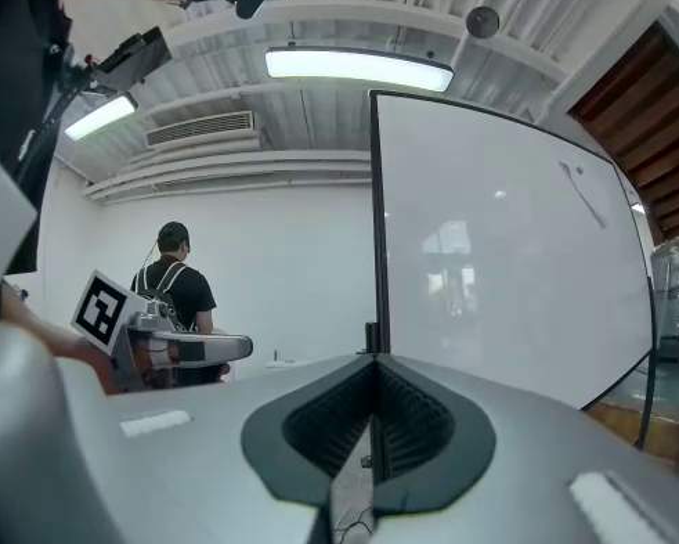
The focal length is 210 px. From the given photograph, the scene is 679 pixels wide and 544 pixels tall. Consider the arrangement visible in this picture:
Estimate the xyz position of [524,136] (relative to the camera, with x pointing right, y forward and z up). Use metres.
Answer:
(0.571, 0.417, 0.425)

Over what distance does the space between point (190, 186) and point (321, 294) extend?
2296mm

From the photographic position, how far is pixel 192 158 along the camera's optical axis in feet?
6.520

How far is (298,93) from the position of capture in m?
1.498

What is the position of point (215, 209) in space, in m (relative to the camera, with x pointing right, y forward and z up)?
(-1.615, 2.476, 0.761)

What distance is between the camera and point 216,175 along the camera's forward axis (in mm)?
2224

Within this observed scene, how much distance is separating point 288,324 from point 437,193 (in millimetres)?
2134

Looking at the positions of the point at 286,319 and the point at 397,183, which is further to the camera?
the point at 286,319

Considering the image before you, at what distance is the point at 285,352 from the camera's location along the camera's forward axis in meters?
2.185

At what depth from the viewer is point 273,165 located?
2116 millimetres

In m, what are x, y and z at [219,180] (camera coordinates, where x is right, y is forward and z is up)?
(-1.600, 2.448, 1.143)

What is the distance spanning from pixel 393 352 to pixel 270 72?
168.1 centimetres

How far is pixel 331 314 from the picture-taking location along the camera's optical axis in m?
2.264

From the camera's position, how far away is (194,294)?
108.5cm

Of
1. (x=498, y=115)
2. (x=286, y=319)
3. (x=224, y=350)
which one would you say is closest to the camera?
(x=224, y=350)

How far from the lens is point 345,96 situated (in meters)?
1.506

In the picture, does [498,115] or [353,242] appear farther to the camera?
[353,242]

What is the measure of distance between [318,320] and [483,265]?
80.03 inches

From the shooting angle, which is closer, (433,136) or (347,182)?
(433,136)

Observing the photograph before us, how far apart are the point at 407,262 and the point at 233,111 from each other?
7.768 feet

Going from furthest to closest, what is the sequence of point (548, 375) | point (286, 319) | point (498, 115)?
point (286, 319) > point (498, 115) > point (548, 375)

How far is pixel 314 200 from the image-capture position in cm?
249.3

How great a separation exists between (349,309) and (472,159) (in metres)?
2.004
